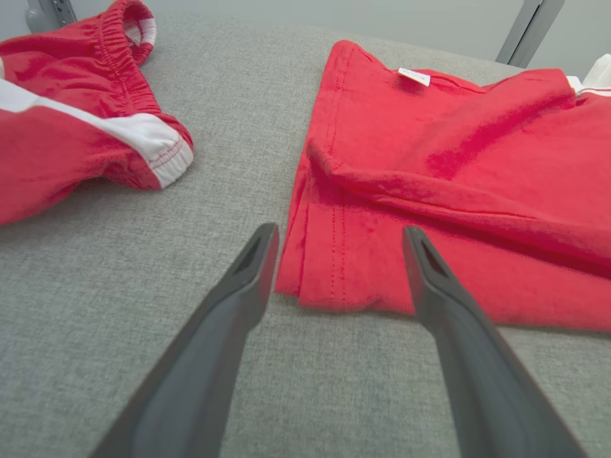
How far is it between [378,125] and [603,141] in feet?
0.568

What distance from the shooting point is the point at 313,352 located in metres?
0.123

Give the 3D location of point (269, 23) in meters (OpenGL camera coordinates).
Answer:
(-0.038, 0.214, -0.318)

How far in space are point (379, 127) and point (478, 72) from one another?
17.3 centimetres

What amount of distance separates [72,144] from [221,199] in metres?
0.063

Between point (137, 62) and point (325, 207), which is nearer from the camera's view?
point (325, 207)

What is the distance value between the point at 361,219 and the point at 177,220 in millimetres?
88

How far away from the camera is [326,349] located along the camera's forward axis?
0.407 ft

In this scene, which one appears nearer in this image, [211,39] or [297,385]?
[297,385]

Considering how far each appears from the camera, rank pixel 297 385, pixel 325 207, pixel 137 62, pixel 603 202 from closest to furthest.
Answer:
1. pixel 297 385
2. pixel 325 207
3. pixel 603 202
4. pixel 137 62

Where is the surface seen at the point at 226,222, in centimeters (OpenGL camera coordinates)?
(-3.8, 0.3, -15.4)

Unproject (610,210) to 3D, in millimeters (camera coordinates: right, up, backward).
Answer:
(180, 11, -165)

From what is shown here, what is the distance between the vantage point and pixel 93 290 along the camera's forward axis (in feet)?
0.434

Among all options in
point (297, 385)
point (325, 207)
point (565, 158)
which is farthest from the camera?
point (565, 158)

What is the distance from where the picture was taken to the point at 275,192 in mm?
166

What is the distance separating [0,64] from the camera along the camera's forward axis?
0.544 feet

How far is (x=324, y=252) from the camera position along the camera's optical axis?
134 mm

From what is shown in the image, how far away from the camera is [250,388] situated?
11.6 centimetres

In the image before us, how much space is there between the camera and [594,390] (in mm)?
117

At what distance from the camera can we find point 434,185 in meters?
0.143

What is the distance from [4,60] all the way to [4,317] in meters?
0.173

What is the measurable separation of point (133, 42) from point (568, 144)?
34.3 cm

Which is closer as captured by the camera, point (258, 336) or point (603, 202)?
point (258, 336)
